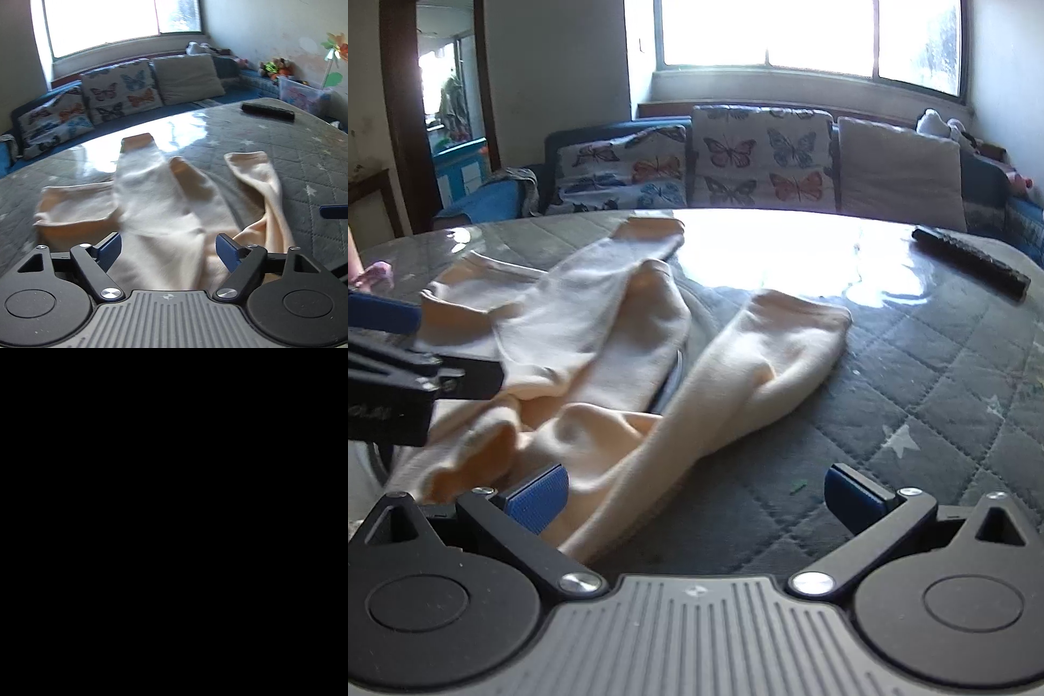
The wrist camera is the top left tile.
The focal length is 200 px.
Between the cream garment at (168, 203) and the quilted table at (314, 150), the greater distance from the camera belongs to the quilted table.
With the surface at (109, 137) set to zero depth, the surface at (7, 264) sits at -28 centimeters.
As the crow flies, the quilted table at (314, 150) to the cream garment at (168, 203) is 34 centimeters.
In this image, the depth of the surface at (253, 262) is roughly 8 centimeters.
